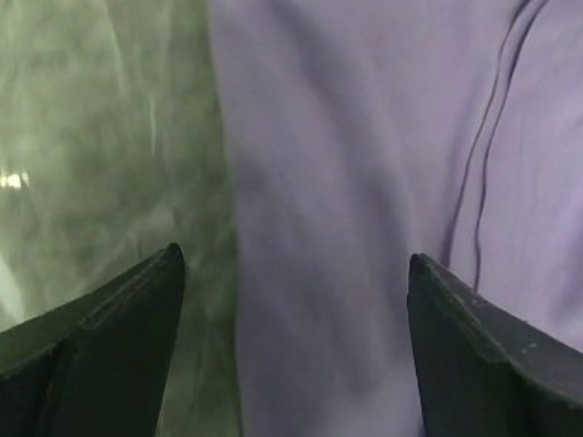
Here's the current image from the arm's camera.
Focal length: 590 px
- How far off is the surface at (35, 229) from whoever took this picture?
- 14.3cm
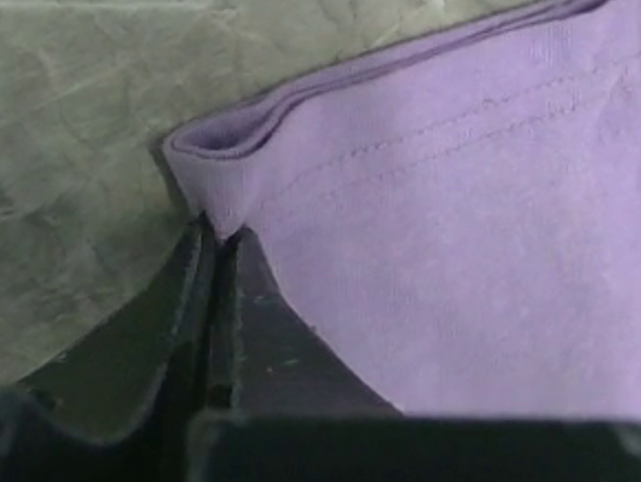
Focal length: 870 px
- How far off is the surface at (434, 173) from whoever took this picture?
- 17.3cm
